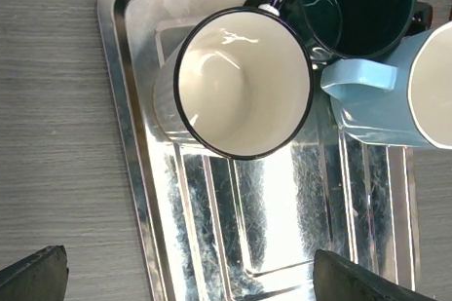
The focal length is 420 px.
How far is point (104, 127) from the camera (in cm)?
32.8
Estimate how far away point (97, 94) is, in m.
0.323
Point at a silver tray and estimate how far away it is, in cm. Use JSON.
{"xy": [240, 218], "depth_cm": 36.6}
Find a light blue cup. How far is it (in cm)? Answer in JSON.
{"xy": [424, 98], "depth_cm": 30.7}
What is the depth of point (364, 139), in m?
0.346
